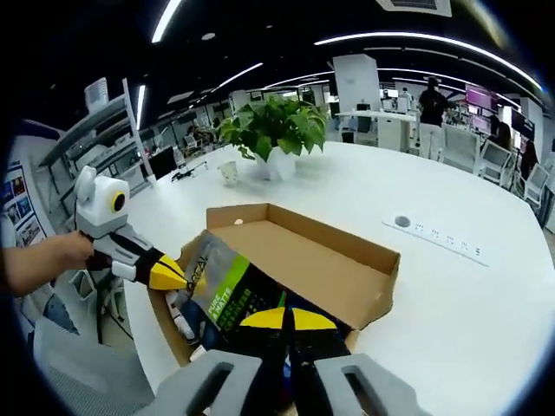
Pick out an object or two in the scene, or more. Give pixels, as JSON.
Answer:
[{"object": "white table", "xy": [460, 286]}]

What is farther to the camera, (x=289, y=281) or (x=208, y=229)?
(x=208, y=229)

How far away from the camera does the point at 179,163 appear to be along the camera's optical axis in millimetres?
1002

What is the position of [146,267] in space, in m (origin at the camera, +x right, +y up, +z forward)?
(-0.154, -0.050, 0.156)

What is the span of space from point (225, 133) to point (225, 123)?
3.7 centimetres

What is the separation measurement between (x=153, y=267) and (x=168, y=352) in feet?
0.602

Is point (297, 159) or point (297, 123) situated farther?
point (297, 159)

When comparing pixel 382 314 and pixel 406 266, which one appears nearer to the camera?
pixel 382 314

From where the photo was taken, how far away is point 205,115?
16.738ft

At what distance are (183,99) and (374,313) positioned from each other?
270.54 inches

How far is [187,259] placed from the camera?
29.2 centimetres

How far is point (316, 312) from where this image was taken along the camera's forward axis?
0.172 m

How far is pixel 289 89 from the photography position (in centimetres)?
492.7

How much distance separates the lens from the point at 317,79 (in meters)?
4.451

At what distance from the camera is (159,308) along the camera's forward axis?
20.7cm

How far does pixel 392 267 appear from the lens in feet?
0.814

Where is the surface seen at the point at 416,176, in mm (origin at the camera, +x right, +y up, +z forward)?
(474, 169, 527)

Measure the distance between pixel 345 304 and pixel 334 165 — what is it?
622 mm
